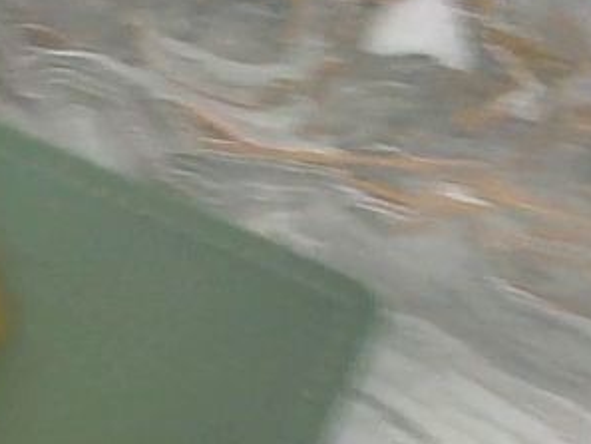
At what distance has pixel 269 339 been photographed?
0.173 m

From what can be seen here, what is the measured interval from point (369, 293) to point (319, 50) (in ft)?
0.183

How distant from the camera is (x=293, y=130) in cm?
17.8

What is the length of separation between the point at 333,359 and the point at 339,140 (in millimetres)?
48

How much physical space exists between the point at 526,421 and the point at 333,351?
0.135 feet

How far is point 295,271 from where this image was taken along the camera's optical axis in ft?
0.573

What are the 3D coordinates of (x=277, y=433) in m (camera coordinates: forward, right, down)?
(0.170, -0.004, 0.046)

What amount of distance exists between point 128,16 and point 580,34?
102 millimetres

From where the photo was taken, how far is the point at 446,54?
17.2 cm

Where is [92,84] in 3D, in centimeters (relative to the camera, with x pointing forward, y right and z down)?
(19.2, -5.1, -3.4)

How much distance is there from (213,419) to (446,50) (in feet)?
0.309

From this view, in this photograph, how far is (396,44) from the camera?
175mm

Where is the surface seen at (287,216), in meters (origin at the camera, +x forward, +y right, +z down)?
(0.177, -0.002, -0.001)

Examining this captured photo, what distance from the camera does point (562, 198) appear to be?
16.4cm

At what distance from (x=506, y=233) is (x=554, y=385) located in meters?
0.032

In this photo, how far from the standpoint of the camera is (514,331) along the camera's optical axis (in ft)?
0.535

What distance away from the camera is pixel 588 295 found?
6.33 inches

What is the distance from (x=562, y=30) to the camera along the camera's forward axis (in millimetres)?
168
